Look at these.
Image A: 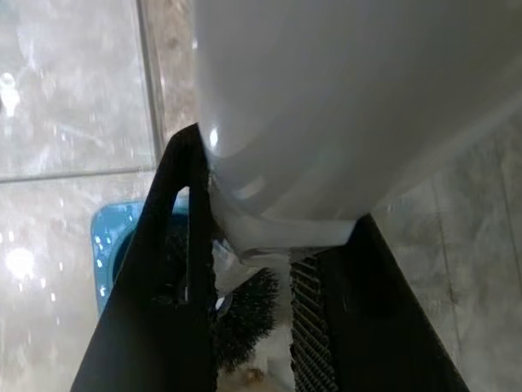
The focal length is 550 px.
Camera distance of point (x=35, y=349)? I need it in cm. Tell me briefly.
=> Looks like 48.1 centimeters.
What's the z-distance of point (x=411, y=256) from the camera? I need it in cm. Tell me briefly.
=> Its depth is about 58.3 centimeters.
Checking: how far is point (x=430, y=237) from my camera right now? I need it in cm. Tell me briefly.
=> The camera is 59.5 centimeters from point (x=430, y=237).
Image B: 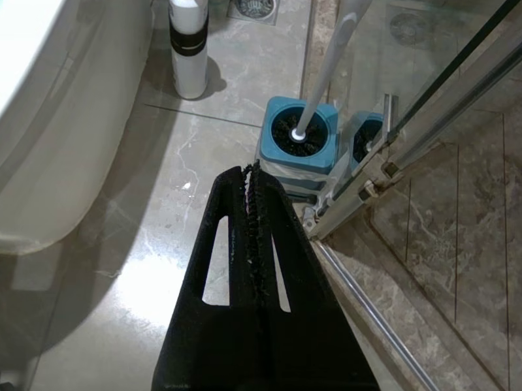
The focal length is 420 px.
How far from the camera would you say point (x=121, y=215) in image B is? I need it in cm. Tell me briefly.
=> Its depth is about 68.9 centimeters.
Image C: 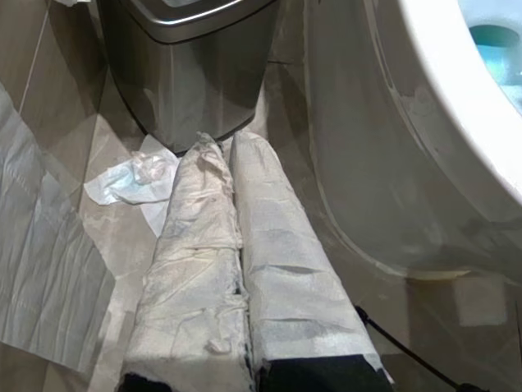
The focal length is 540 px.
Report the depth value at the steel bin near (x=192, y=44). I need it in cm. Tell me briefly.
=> Somewhere near 56.0 centimeters.
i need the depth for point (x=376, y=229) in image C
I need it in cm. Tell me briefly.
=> About 71.9 centimeters from the camera.
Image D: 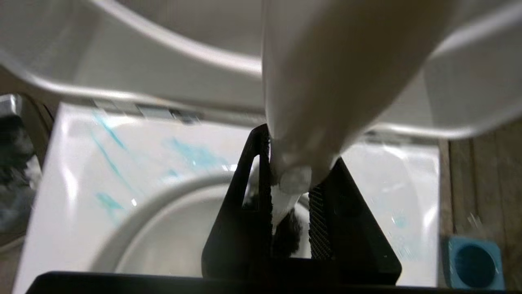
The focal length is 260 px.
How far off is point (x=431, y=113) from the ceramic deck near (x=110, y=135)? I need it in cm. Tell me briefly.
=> I get 29.5 centimeters.
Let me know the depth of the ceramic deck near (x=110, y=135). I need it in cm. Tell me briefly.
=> Maybe 25.9 centimeters.
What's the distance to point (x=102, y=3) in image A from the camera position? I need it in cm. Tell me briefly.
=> Depth: 53.7 centimeters.
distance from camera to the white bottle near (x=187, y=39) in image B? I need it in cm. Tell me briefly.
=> Looks like 62.8 centimeters.
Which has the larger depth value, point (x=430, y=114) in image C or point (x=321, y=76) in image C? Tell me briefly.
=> Point (x=321, y=76) in image C.
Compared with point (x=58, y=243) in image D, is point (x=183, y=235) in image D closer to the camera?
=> No.
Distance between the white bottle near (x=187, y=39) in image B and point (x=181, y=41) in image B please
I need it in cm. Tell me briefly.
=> 1.1 centimeters or so.
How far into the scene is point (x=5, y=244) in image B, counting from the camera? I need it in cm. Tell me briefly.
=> Close to 59.2 centimeters.
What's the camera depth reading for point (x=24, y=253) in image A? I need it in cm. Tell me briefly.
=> It's about 48.5 centimeters away.
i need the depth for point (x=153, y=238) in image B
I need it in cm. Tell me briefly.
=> Maybe 68.6 centimeters.
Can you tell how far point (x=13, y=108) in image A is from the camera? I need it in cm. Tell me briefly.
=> Around 49.3 centimeters.
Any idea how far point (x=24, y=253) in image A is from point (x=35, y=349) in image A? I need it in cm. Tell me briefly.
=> Best guess: 8.7 centimeters.
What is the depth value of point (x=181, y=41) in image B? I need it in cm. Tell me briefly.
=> I'd estimate 63.4 centimeters.
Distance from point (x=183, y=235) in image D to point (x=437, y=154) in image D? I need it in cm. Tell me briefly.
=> Around 32.3 centimeters.
